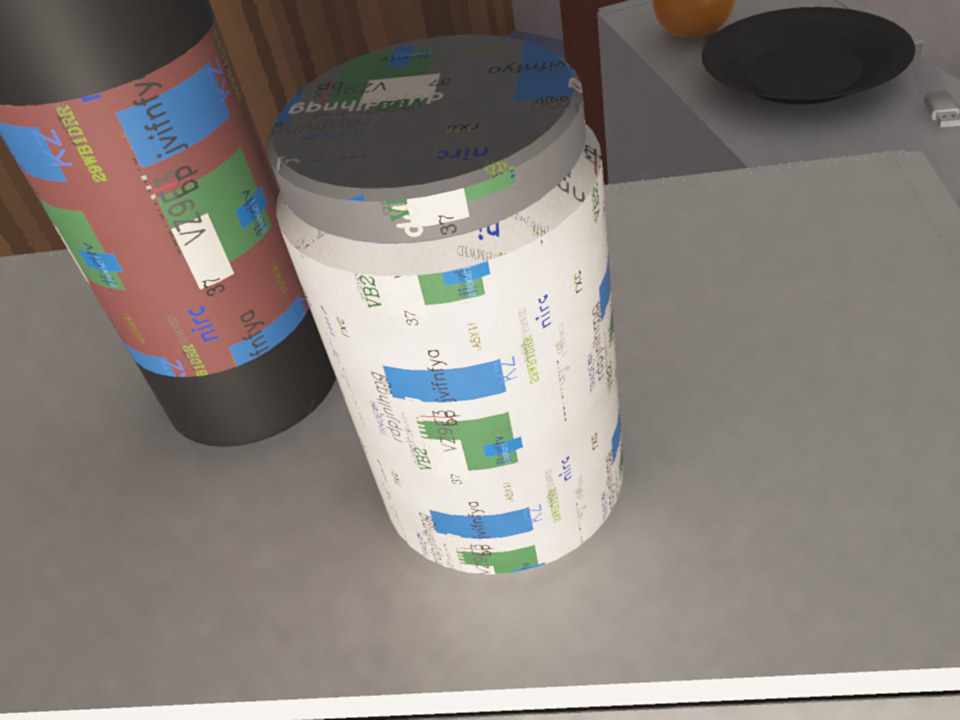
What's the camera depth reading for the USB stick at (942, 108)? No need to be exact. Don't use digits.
five hundred seventy-six millimetres
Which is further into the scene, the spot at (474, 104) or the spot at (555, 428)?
the spot at (555, 428)
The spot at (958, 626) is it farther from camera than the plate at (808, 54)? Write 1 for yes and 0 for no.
0
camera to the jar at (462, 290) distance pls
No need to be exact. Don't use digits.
two hundred four millimetres
